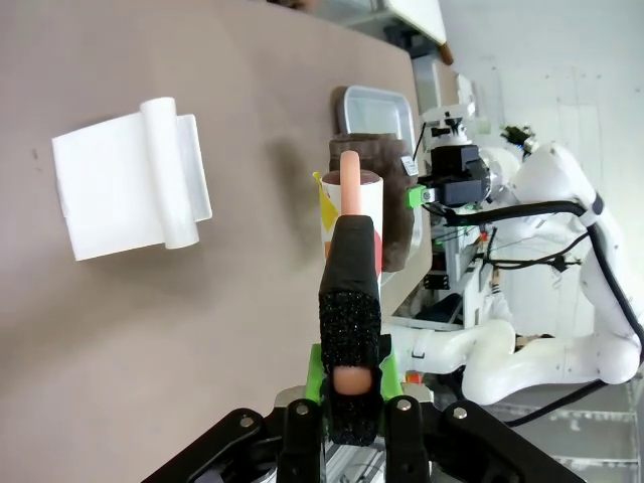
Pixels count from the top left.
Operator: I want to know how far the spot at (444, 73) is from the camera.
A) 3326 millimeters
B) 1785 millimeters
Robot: B
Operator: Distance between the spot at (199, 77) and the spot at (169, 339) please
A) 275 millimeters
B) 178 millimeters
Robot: A
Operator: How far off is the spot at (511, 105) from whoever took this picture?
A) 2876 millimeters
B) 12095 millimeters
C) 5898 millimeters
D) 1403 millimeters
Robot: A
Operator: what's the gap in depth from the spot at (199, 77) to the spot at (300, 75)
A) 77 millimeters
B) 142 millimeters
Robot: B
